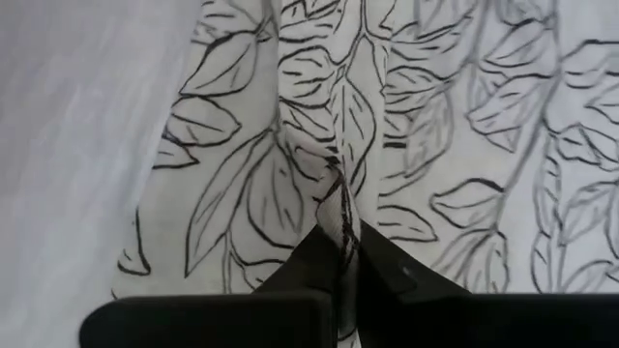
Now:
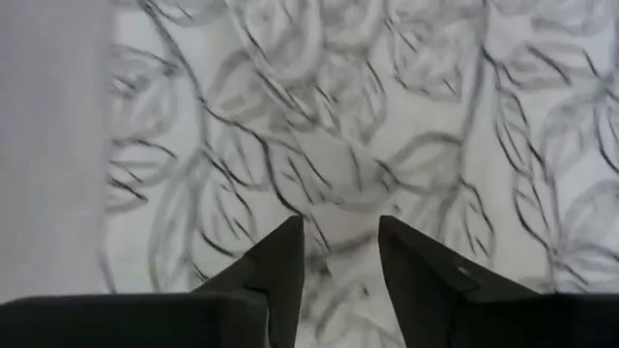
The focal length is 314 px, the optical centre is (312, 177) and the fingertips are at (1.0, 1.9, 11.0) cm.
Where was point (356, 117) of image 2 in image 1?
[423, 141]
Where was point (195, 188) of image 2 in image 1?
[254, 165]
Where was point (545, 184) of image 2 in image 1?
[558, 248]
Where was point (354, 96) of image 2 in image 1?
[427, 120]
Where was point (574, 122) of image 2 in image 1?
[593, 201]
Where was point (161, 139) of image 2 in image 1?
[230, 101]
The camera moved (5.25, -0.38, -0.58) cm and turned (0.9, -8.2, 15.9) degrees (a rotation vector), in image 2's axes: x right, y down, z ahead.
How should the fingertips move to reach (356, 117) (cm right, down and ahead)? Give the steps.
In image 1: (423, 141)
Lens distortion: small
With the camera's turn undone = (423, 141) rotated by (-0.9, 8.2, -15.9) degrees = (461, 107)
Shift in x = 461 - 356 = 105 px
Pixels from centre = 461 - 312 = 149 px
Depth = (focal length * move right - pixels from centre * move ahead) / shift = (314 * 5.25 - 149 * (-0.58)) / 105 = (1648.5 - (-86.42)) / 105 = 1734.92 / 105 = 16.5 cm
Right of the camera = (x - centre x) * depth / focal length = (356 - 312) * 16.5 / 314 = 2.3 cm
Down from the camera = (y - centre y) * depth / focal length = (117 - 177) * 16.5 / 314 = -3.2 cm
From the fingertips = (right, down, depth) - fingertips = (2.3, -3.2, 16.5) - (1.0, 1.9, 11.0) = (1.3, -5.1, 5.5) cm
Between the fingers? no
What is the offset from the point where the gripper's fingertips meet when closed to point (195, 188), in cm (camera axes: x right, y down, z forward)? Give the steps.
In image 1: (254, 165)
Lens distortion: small
With the camera's turn undone = (254, 165) rotated by (-0.9, 8.2, -15.9) degrees = (299, 180)
Shift in x = 299 - 195 = 104 px
Pixels from centre = 299 - 312 = -13 px
Depth = (focal length * move right - pixels from centre * move ahead) / shift = (314 * 5.25 - (-13) * (-0.58)) / 104 = (1648.5 - 7.54) / 104 = 1640.96 / 104 = 15.8 cm
Right of the camera = (x - centre x) * depth / focal length = (195 - 312) * 15.8 / 314 = -5.9 cm
Down from the camera = (y - centre y) * depth / focal length = (188 - 177) * 15.8 / 314 = 0.6 cm
From the fingertips = (right, down, depth) - fingertips = (-5.9, 0.6, 15.8) - (1.0, 1.9, 11.0) = (-6.9, -1.3, 4.8) cm
Between the fingers? no
